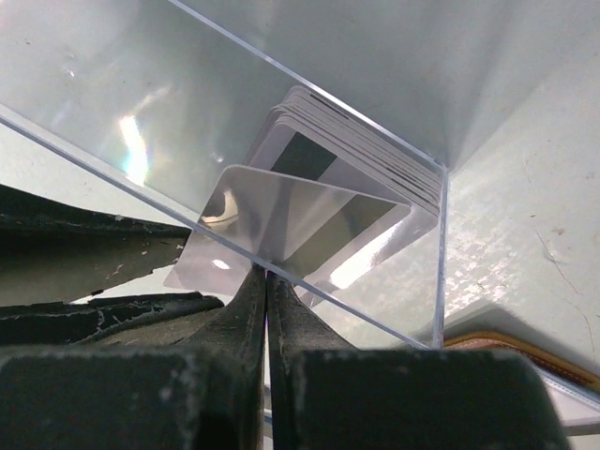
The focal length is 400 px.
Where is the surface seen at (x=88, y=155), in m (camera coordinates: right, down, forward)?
(-0.094, -0.031, 0.171)

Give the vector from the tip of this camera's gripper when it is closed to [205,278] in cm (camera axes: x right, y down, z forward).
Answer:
(-2.4, 0.3, 0.4)

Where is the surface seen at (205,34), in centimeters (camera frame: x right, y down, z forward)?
(-2.7, -5.5, 11.4)

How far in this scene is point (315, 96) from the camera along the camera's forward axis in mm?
118

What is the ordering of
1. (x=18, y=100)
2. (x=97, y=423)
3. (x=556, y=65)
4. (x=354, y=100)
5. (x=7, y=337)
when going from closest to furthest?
(x=97, y=423) < (x=7, y=337) < (x=556, y=65) < (x=354, y=100) < (x=18, y=100)

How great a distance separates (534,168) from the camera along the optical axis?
11.8 centimetres

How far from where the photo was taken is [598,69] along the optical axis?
3.77 inches

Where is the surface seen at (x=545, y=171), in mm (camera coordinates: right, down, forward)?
(68, -15, 118)

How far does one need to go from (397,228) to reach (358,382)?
0.097 m

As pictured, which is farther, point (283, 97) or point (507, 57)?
point (283, 97)

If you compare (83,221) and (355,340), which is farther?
(355,340)

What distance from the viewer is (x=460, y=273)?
0.160 metres

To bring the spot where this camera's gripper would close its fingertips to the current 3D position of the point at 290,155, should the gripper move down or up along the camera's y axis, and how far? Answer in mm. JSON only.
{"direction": "up", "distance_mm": 38}

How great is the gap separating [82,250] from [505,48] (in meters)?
0.115

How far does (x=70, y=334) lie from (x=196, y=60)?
86 millimetres

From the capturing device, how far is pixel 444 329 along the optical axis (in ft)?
0.624

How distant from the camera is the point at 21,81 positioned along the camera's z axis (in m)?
0.148

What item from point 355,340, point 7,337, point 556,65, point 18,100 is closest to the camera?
point 7,337

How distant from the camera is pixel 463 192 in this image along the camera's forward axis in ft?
0.431

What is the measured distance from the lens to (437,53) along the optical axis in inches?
4.03

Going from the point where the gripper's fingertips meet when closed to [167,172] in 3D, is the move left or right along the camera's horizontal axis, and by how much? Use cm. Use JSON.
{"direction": "left", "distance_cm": 4.3}

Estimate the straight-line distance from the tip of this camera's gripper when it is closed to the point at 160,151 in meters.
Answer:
0.064

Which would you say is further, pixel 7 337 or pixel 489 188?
pixel 489 188

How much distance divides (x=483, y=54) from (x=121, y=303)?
0.344 feet

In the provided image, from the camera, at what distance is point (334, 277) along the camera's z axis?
14.0 cm

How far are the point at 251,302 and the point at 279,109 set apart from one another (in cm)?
5.5
